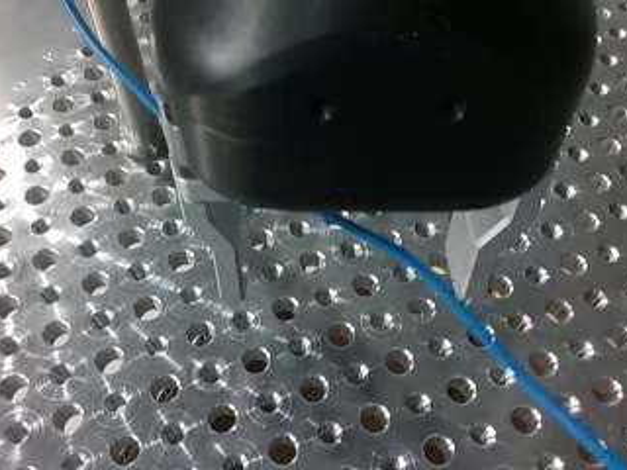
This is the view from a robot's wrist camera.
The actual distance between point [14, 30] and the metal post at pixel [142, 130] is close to 9.6 centimetres.
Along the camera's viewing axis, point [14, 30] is 26.3 centimetres out.
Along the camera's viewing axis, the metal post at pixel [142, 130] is 21.9 centimetres out.
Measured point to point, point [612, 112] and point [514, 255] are 8.8 centimetres apart.
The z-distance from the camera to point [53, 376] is 18.0 centimetres.
